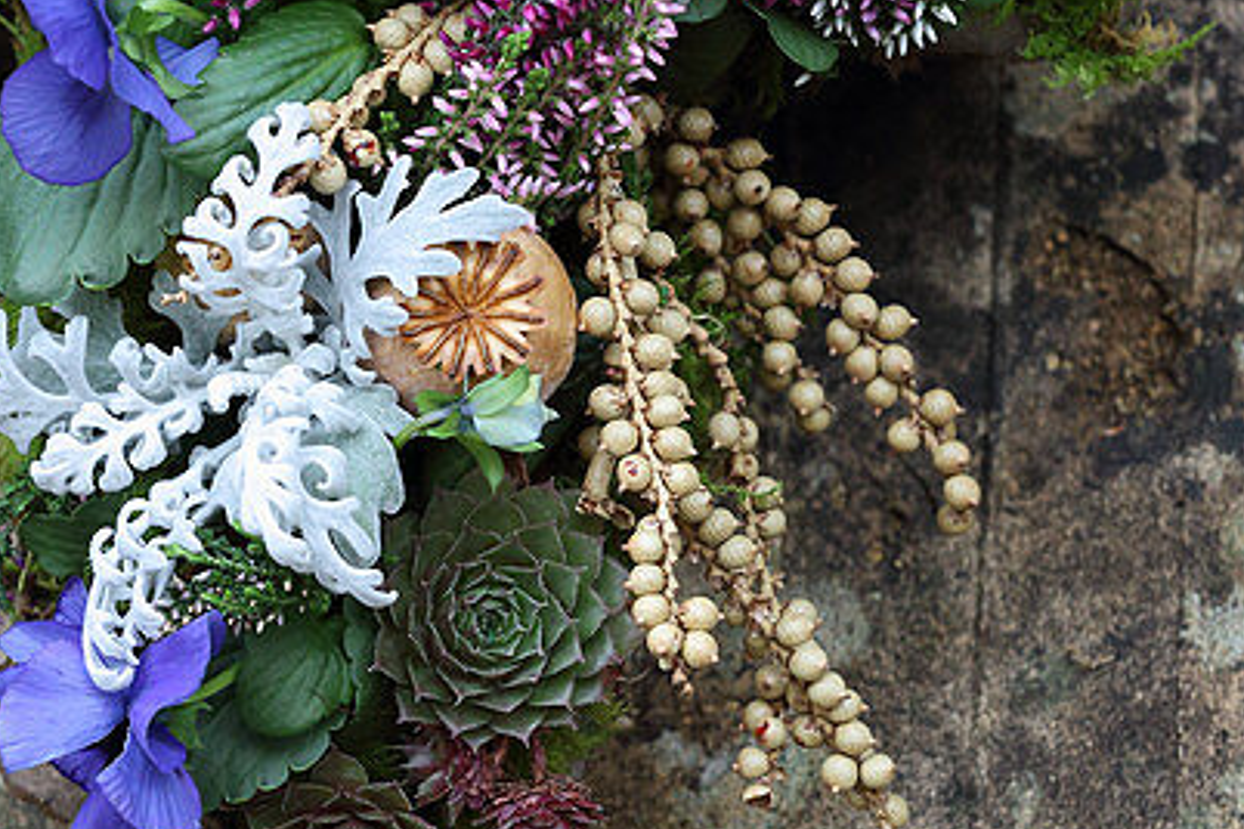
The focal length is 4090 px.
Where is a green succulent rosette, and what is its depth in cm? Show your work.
Location: (499, 614)
Edge pixels: (459, 737), (549, 484)
Size in the image = √((549 - 459)² + (737 - 484)²) = 269 px
Actual size ≈ 4.6 cm
Distance = focal length × actual size / size in the image = 4090 × 4.6 / 269 = 69.9 cm
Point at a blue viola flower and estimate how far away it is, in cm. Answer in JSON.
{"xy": [82, 51], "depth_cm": 68.4}
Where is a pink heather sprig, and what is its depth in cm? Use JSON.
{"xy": [564, 54], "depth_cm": 68.7}
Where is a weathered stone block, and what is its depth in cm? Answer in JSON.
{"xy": [1056, 765], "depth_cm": 79.8}
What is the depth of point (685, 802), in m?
0.80
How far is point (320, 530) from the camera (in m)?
0.68
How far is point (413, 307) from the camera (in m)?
0.69
